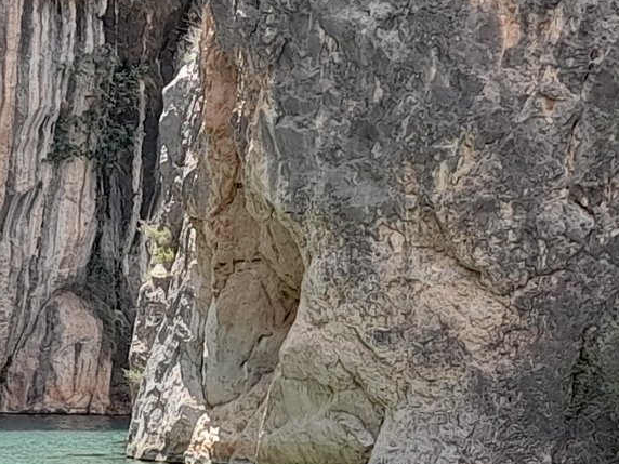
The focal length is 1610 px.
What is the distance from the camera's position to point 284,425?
23.8 meters

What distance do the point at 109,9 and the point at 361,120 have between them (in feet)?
67.9

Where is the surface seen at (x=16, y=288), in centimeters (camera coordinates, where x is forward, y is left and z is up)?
(4182, 742, -145)

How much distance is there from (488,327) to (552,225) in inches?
65.2

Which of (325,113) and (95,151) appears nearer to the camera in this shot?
(325,113)

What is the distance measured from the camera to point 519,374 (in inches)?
857

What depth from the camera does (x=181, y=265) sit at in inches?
1130

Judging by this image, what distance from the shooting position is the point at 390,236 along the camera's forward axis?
22.5 metres

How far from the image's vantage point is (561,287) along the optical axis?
21576mm

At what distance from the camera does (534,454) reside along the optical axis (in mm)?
21295

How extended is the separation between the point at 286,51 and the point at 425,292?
13.3 ft

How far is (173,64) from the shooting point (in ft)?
141

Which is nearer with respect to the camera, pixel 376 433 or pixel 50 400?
pixel 376 433

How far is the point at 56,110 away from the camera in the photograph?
138ft

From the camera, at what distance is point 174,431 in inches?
1052

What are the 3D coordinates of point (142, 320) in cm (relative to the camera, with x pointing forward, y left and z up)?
(3070, 314, -168)

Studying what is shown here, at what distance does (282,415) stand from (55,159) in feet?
65.3

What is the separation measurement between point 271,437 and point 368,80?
5.47 m

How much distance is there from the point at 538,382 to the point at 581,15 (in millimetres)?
5024

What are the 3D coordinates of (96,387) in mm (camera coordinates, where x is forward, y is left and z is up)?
(42701, 5552, -4094)

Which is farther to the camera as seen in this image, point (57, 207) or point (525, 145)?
point (57, 207)
